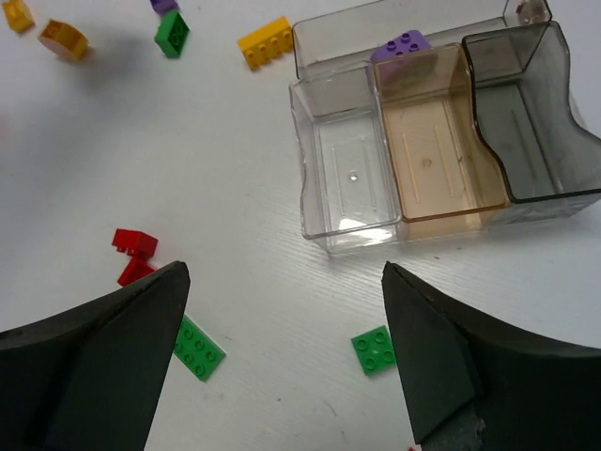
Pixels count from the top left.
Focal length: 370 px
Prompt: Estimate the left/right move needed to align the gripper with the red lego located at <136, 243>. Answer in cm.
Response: That's 16.4 centimetres to the left.

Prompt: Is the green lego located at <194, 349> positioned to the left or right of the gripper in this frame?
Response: Confirmed: left.

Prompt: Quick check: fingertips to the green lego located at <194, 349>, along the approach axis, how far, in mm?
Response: That'd be 51 millimetres.

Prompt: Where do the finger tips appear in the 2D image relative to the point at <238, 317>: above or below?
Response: In the 2D image, the finger tips are above the point at <238, 317>.

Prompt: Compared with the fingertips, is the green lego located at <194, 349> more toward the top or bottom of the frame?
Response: The green lego located at <194, 349> is nearer the bottom of the frame than the fingertips.

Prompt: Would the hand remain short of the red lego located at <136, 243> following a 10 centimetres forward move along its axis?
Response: yes

